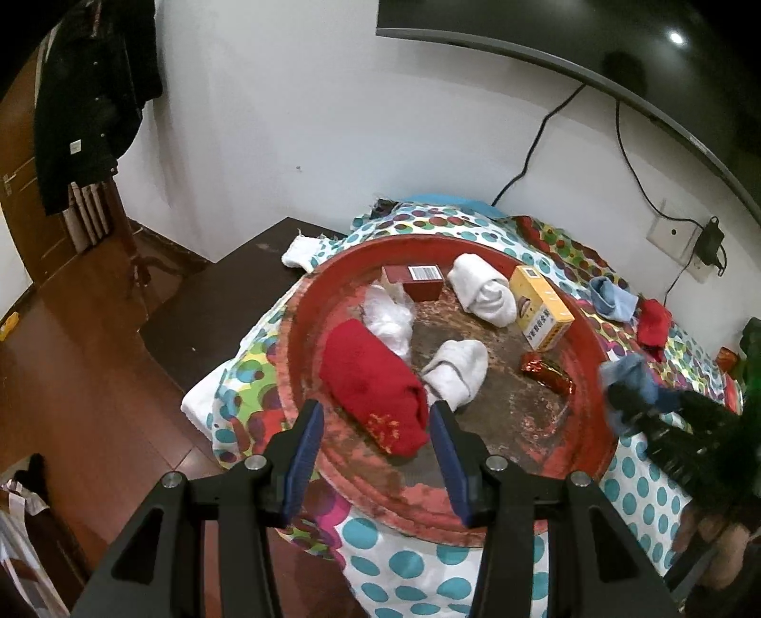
In normalised coordinates running from -1 at the left edge to +1 at the right edge, is the yellow box at (x=545, y=316)'s horizontal coordinate negative or positive?
Answer: positive
Sorting the image centre and the yellow box at (x=545, y=316) by x descending, which comes first, the object or the centre?
Answer: the object
